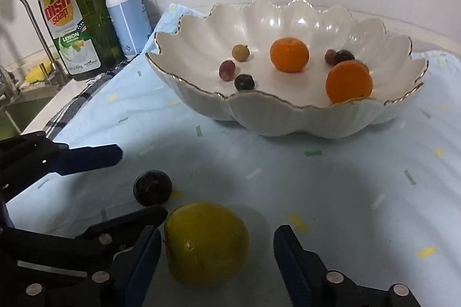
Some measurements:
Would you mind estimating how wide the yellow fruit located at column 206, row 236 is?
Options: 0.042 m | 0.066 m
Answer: 0.042 m
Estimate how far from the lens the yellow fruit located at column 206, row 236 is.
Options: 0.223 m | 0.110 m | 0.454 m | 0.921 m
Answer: 0.110 m
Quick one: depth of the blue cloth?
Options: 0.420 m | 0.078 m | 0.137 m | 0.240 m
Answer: 0.137 m
